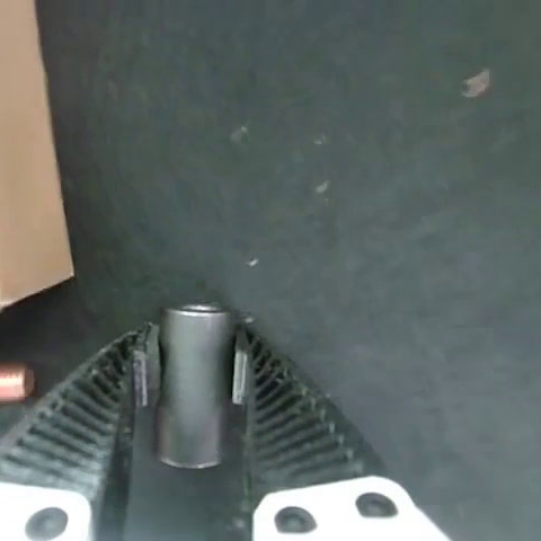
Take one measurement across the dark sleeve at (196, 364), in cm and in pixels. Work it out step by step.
Actual size ~ 4.1 cm
Opposite edges: (195, 468), (197, 303)
Size in the image = sqrt((197 - 195)**2 + (468 - 303)**2) = 165 px
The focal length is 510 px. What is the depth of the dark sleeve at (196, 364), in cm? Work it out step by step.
Depth = focal length * actual size / size in the image = 510 * 4.1 / 165 = 12.7 cm
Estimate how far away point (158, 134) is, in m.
0.128
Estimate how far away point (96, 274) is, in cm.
13.5
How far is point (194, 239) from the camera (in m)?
0.130
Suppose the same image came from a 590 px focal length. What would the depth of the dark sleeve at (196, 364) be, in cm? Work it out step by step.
Depth = focal length * actual size / size in the image = 590 * 4.1 / 165 = 14.7 cm
